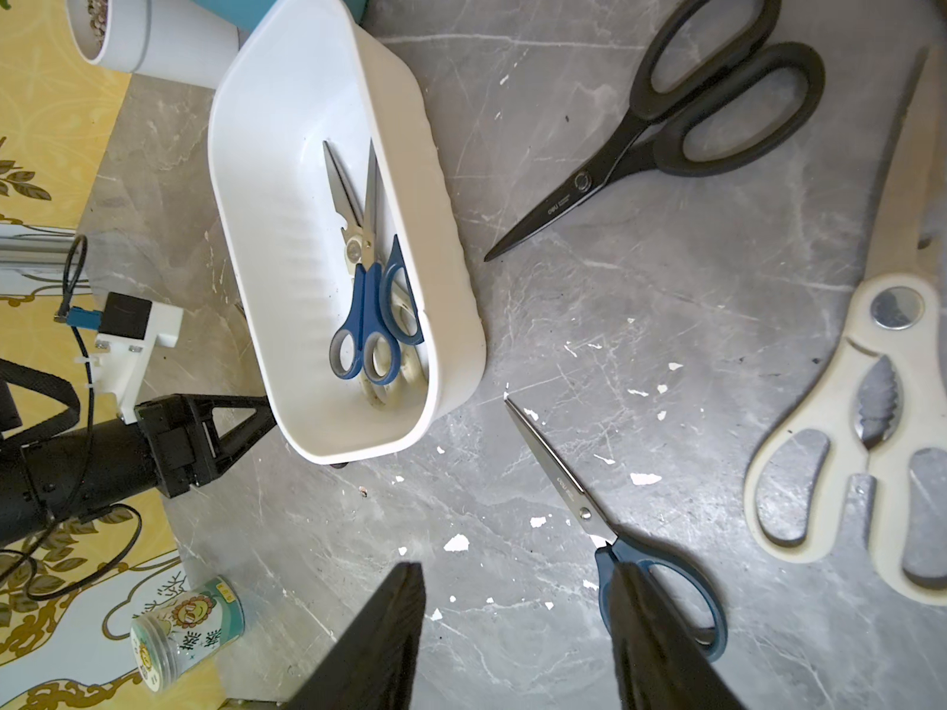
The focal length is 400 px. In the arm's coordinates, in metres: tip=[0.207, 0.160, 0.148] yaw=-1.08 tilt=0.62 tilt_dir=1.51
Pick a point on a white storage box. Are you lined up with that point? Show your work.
White storage box: pixel (297, 258)
Where the gripper would land if lowered straight down: (646, 420)
Error right in the picture ≈ -0.262 m
Error up in the picture ≈ 0.087 m
Picture right, in the arm's axes = (cos(yaw), sin(yaw)) = (cos(-1.08), sin(-1.08)) = (0.471, -0.882)
Picture up, in the arm's axes = (-sin(yaw), cos(yaw)) = (0.882, 0.471)
Move = error right · picture right + error up · picture up = -0.262 · (0.471, -0.882) + 0.087 · (0.882, 0.471) = (-0.047, 0.272) m
Goal = tip + move = (0.207, 0.160) + (-0.047, 0.272) = (0.160, 0.432) m
Length of the move = √((-0.047)² + 0.272²) = 0.276 m
Lined up (within 0.02 m)? 0.276 ≥ 0.02, so no
